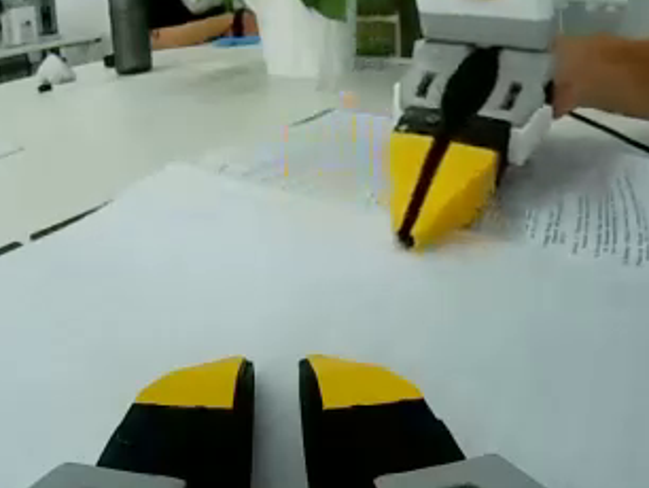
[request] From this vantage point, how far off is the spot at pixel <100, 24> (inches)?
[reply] Approximately 105.5 in.
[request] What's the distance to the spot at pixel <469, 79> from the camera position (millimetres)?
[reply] Somewhere near 213 mm.
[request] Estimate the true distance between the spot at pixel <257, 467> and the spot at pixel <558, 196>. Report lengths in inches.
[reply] My estimate is 8.2 in.
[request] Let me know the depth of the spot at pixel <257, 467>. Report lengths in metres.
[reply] The depth is 0.101 m.
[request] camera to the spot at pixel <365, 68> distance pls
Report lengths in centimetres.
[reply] Approximately 62.2 cm.
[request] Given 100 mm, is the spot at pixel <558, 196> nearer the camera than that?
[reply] no
